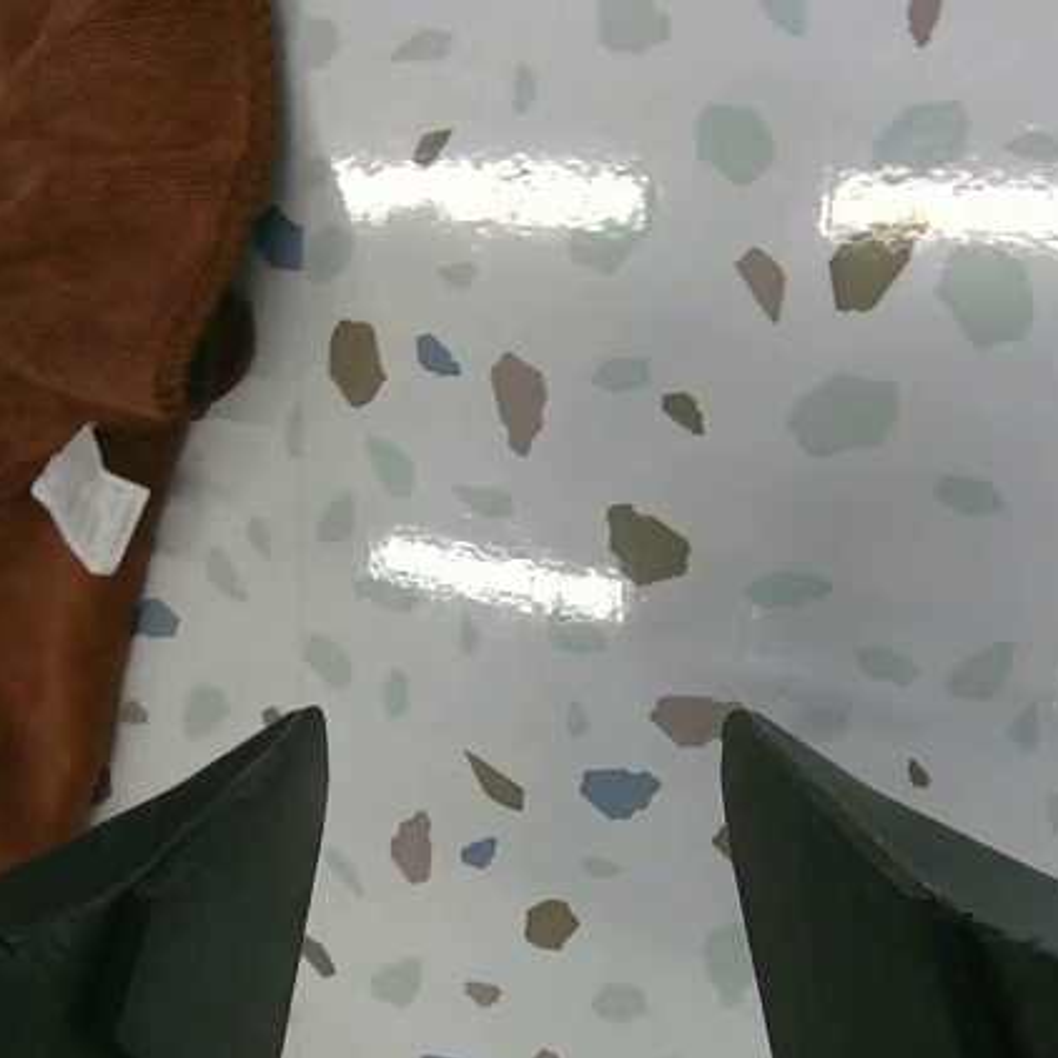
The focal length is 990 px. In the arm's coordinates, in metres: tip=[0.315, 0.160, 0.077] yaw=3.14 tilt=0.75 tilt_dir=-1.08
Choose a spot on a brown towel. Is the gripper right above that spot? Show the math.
Brown towel: pixel (56, 302)
Spot straight below the gripper: (654, 635)
Offset right in the image ≈ -0.124 m
Offset up in the image ≈ 0.069 m
Image right, in the arm's axes = (cos(yaw), sin(yaw)) = (cos(3.14), sin(3.14)) = (-1.000, 0.002)
Image up, in the arm's axes = (-sin(yaw), cos(yaw)) = (-0.002, -1.000)
Move = offset right × image right + offset up × image up = -0.124 × (-1.000, 0.002) + 0.069 × (-0.002, -1.000) = (0.124, -0.069) m
Goal = tip + move = (0.315, 0.160) + (0.124, -0.069) = (0.439, 0.091) m
Length of the move = √(0.124² + (-0.069)²) = 0.142 m
Lined up (within 0.02 m)? 0.142 ≥ 0.02, so no
